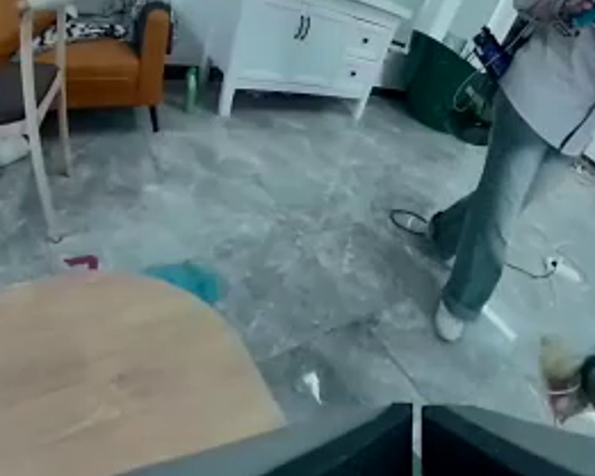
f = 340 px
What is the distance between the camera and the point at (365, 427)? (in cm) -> Approx. 8.6 cm.
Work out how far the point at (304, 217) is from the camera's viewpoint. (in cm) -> Approx. 140.3 cm.
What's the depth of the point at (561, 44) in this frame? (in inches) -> Approx. 24.7 in.
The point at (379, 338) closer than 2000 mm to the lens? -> Yes.
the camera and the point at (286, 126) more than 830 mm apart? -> Yes.
